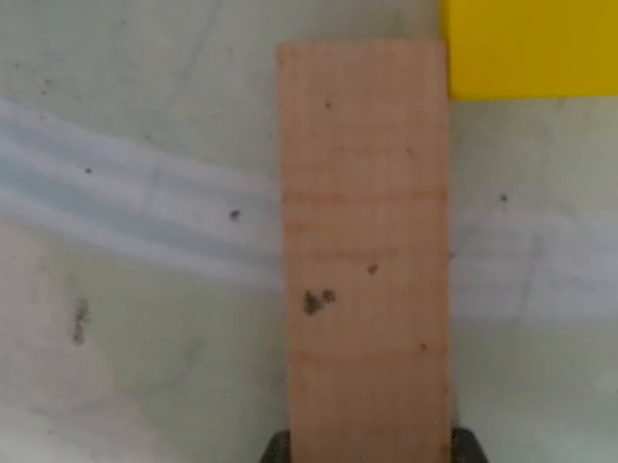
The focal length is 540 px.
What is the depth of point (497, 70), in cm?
7.6
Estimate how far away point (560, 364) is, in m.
0.095
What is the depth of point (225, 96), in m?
0.091
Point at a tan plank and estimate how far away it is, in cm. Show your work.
Location: (358, 94)
Edges: (286, 300), (447, 296)
Span in pixels = √((447 - 286)² + (300 - 296)²) = 161 px
Actual span ≈ 2.4 cm
Depth = focal length · actual span / span in pixels = 540 · 2.4 / 161 = 8.0 cm
